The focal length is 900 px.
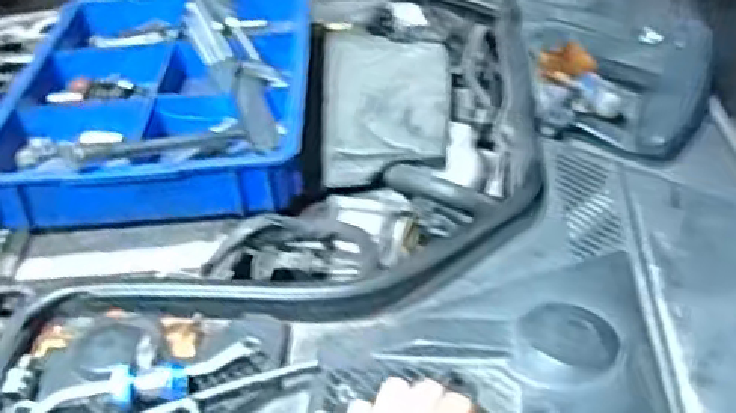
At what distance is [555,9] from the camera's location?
4.106 feet

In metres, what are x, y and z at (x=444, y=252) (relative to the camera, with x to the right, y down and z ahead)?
(0.067, 0.040, 0.791)

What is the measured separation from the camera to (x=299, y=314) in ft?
2.49

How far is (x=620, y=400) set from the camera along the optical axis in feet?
2.11

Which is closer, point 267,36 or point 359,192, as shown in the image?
point 359,192

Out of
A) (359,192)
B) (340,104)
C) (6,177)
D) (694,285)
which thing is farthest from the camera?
(340,104)

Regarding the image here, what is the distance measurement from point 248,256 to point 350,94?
281 mm

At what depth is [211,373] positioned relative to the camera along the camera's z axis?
0.67m

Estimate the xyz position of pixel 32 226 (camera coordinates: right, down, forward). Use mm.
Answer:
(-334, 20, 878)

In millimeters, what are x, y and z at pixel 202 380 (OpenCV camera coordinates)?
(-124, 131, 671)

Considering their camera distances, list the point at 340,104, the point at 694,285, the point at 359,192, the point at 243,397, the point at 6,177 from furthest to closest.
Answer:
the point at 340,104
the point at 359,192
the point at 6,177
the point at 694,285
the point at 243,397

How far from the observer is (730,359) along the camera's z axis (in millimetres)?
695

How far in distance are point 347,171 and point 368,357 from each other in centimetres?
26.8

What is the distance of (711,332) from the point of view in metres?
0.71

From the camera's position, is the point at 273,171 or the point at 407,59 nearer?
the point at 273,171

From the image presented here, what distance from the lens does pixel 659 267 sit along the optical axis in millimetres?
771

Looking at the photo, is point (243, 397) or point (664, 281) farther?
point (664, 281)

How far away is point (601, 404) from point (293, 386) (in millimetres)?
224

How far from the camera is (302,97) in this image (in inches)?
36.65

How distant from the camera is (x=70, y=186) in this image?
0.84m

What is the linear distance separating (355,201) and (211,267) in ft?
0.55

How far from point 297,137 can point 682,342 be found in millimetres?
391

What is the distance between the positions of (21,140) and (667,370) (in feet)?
2.36
